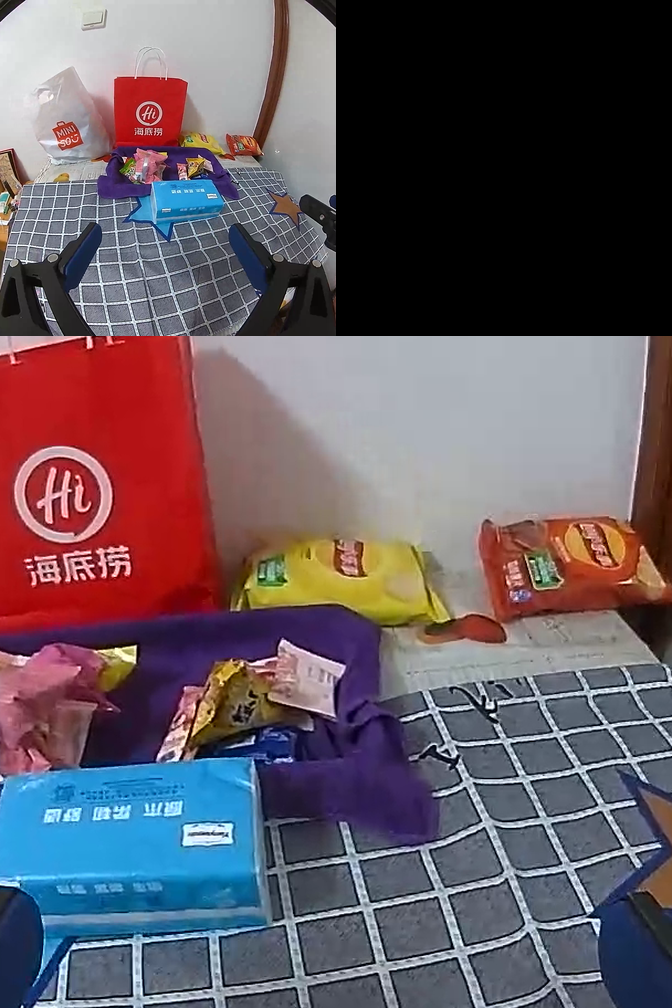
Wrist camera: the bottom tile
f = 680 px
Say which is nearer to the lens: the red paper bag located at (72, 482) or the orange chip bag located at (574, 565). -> red paper bag
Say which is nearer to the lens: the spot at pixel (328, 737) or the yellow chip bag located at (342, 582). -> spot at pixel (328, 737)
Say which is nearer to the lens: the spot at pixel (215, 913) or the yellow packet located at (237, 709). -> spot at pixel (215, 913)
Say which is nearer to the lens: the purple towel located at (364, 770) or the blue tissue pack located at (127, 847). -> blue tissue pack
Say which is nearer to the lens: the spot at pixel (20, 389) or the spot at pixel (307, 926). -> spot at pixel (307, 926)
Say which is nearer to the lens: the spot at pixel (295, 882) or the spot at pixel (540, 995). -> spot at pixel (540, 995)
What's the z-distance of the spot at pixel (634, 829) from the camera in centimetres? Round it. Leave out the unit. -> 40
